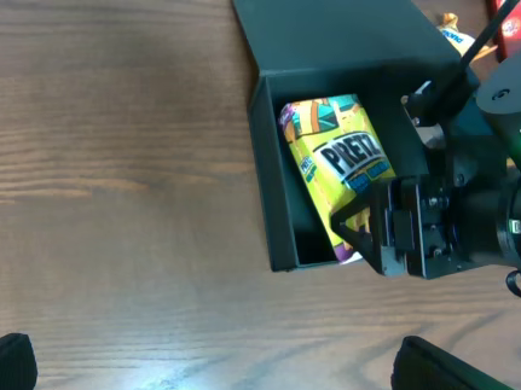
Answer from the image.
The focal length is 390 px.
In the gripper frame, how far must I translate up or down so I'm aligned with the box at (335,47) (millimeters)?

It's 53 mm up in the gripper's frame.

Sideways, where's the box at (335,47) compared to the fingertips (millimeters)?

My estimate is 123 mm to the right.

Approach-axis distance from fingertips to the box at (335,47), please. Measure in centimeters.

35.2 cm ahead.

